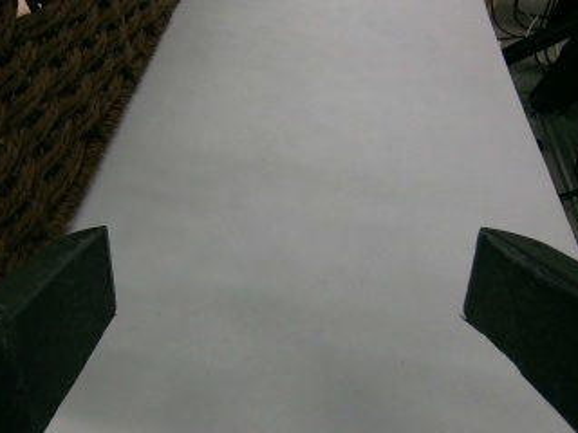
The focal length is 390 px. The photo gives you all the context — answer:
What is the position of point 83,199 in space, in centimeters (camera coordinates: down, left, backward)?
(-0.7, 8.6, -15.8)

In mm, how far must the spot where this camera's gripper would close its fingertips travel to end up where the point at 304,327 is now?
42

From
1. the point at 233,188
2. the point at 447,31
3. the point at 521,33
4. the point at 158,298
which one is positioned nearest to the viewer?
the point at 158,298

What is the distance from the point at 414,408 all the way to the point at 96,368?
10.2cm

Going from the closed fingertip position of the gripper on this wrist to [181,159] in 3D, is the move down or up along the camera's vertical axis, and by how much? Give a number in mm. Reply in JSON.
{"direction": "up", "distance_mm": 33}

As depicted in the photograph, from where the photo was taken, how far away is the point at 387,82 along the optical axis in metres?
0.228

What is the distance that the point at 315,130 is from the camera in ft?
0.651

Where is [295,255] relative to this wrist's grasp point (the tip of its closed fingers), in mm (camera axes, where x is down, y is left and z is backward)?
(9, -4, -42)

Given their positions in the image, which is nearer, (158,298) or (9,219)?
(9,219)

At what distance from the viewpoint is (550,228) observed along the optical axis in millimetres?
178

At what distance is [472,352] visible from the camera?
141 millimetres

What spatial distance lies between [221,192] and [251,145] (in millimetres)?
32

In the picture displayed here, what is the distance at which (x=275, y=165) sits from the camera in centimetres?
18.2

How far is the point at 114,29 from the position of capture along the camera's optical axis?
0.561ft

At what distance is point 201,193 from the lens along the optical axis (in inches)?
6.58

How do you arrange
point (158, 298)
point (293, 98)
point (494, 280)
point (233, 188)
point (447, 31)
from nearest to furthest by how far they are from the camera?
point (494, 280), point (158, 298), point (233, 188), point (293, 98), point (447, 31)

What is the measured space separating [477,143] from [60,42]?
0.628 ft

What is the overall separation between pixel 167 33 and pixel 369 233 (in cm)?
17.6

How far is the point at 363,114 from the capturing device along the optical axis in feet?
0.688

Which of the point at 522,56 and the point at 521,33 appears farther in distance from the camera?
the point at 521,33

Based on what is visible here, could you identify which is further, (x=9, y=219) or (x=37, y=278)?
(x=9, y=219)

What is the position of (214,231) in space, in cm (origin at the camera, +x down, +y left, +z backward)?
(0.6, 3.0, -15.7)

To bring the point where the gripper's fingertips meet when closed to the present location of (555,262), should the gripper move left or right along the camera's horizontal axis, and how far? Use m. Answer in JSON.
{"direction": "right", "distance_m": 0.049}

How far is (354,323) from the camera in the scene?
14.2cm

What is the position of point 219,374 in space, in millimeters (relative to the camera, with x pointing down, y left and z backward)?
(51, 23, -125)

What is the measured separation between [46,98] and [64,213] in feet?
0.145

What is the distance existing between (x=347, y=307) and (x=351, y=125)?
99 millimetres
